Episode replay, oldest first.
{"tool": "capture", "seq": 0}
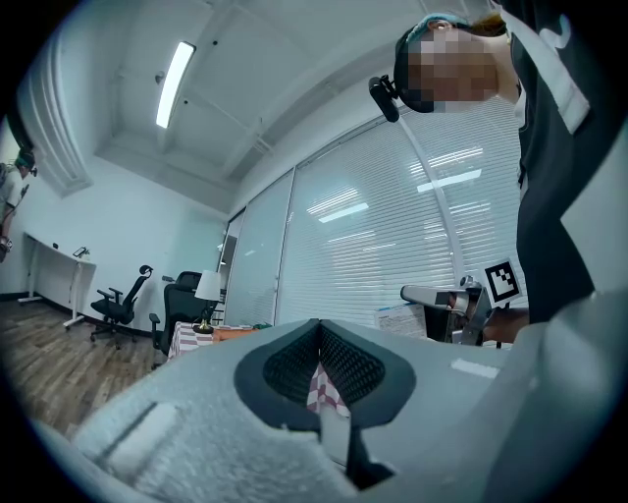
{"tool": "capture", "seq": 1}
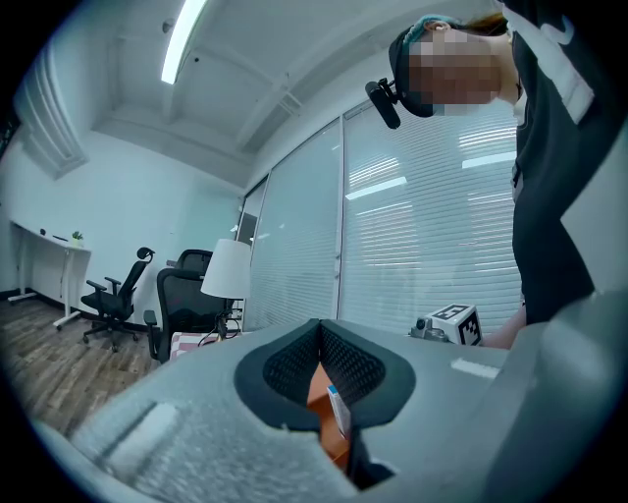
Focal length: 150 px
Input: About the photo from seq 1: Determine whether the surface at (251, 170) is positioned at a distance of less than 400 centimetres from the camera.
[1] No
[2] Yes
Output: [2]
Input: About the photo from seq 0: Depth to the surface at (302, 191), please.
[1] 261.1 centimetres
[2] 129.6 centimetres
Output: [2]
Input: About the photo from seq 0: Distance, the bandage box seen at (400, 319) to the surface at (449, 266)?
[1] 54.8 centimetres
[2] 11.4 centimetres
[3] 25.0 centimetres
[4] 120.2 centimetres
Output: [1]
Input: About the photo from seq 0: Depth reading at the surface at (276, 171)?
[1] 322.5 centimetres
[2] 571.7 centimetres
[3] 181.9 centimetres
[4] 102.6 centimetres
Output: [3]
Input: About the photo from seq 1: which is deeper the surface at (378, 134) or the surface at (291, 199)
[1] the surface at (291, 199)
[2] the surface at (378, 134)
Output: [1]
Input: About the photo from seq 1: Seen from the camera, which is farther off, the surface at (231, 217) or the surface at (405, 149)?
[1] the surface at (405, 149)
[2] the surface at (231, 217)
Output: [2]
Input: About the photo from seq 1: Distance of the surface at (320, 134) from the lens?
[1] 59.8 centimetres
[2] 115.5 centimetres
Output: [2]
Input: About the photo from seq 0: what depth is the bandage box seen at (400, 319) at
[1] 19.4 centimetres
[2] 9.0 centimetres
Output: [1]
